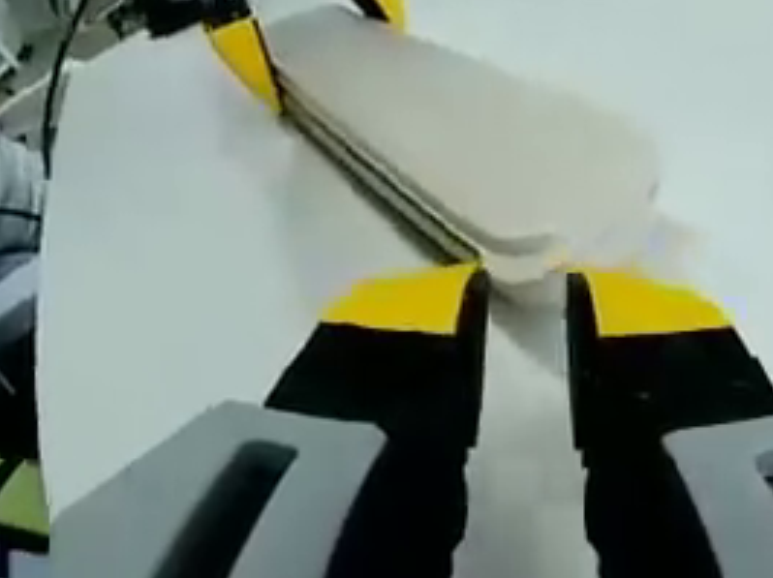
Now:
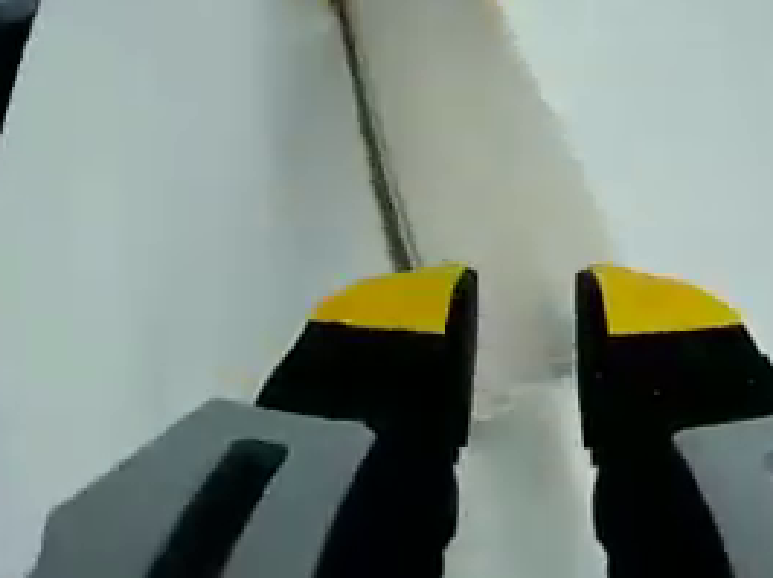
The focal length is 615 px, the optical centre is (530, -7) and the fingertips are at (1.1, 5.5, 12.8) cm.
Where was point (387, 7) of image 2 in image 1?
[330, 82]
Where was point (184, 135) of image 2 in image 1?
[202, 268]
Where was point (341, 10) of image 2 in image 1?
[295, 119]
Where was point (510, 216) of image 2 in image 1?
[524, 150]
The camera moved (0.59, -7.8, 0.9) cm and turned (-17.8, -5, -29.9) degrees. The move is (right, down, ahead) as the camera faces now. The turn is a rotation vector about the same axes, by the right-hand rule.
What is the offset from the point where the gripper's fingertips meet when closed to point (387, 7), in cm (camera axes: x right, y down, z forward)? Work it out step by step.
Match in image 1: (330, 82)
Lens distortion: small
With the camera's turn undone = (330, 82) rotated by (17.8, 5, 29.9) degrees = (413, -201)
Shift in y = -201 - 7 = -208 px
Pixels from centre = -201 - (-7) = -194 px
Depth = (focal length * move down - pixels from centre * move ahead) / shift = (615 * (-7.8) - (-194) * 0.9) / (-208) = (-4797 - (-174.6)) / (-208) = -4622.4 / (-208) = 22.2 cm
Right of the camera = (x - centre x) * depth / focal length = (387 - 530) * 22.2 / 615 = -5.2 cm
Down from the camera = (y - centre y) * depth / focal length = (7 - (-7)) * 22.2 / 615 = 0.5 cm
From the fingertips = (right, down, depth) - fingertips = (-5.2, 0.5, 22.2) - (1.1, 5.5, 12.8) = (-6.3, -5.0, 9.4) cm
Between the fingers? no
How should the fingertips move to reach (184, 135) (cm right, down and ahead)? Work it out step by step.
Match in image 1: (202, 268)
Lens distortion: noticeable, but triangulation still works here
With the camera's turn undone = (202, 268) rotated by (17.8, 5, 29.9) degrees = (241, -103)
Shift in y = -103 - 135 = -238 px
Pixels from centre = -103 - (-7) = -96 px
Depth = (focal length * move down - pixels from centre * move ahead) / shift = (615 * (-7.8) - (-96) * 0.9) / (-238) = (-4797 - (-86.4)) / (-238) = -4710.6 / (-238) = 19.8 cm
Right of the camera ~ -12.9 cm
Down from the camera ~ 5.3 cm
From the fingertips = (right, down, depth) - fingertips = (-12.9, 5.3, 19.8) - (1.1, 5.5, 12.8) = (-14.0, -0.2, 7.0) cm
Between the fingers? no
